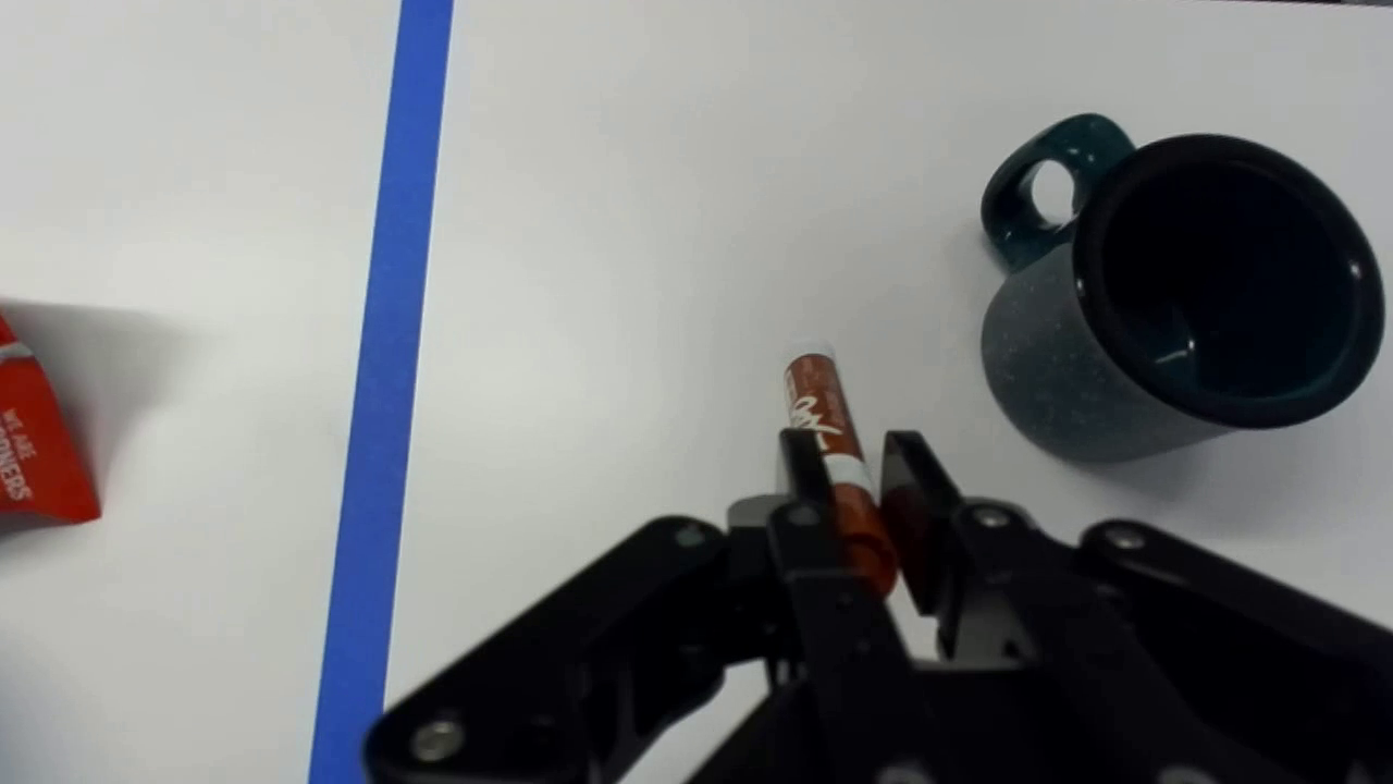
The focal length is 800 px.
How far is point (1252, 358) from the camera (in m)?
0.299
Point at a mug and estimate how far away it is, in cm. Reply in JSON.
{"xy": [1182, 328], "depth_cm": 33.7}
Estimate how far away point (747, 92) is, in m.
0.369
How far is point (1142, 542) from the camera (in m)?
0.118
